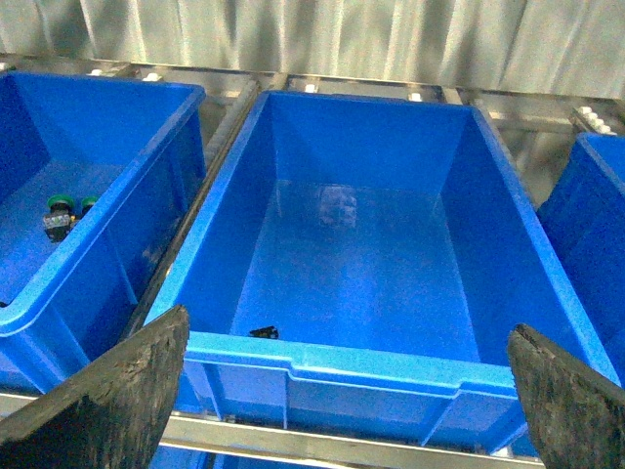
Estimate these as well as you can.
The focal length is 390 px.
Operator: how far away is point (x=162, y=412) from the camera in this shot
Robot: 8.9 cm
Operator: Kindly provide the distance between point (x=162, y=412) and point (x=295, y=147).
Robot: 66.5 cm
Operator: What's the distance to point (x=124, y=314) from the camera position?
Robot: 45.8 cm
